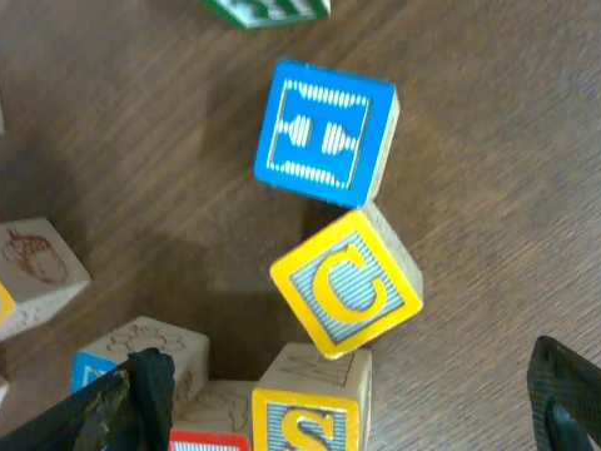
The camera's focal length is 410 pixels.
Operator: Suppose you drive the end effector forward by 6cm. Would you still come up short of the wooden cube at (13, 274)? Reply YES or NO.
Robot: NO
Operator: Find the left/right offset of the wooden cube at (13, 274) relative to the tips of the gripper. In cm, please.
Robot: Left: 10.8cm
